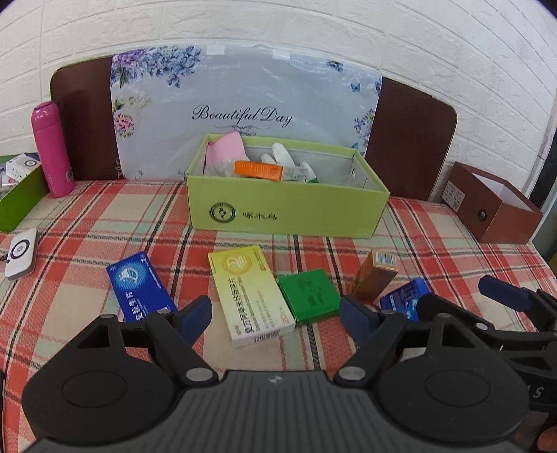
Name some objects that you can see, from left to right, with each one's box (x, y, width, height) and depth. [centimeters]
1. blue box: [107, 252, 71, 70], 24.7 cm
2. green box: [186, 135, 204, 103], 33.5 cm
3. pink cloth: [205, 131, 44, 36], 40.6 cm
4. yellow and white box: [209, 246, 86, 101], 25.4 cm
5. orange box: [234, 161, 49, 20], 30.6 cm
6. green box: [277, 269, 63, 55], 27.3 cm
7. brown box: [351, 249, 47, 54], 24.4 cm
8. blue box: [380, 278, 51, 43], 24.3 cm

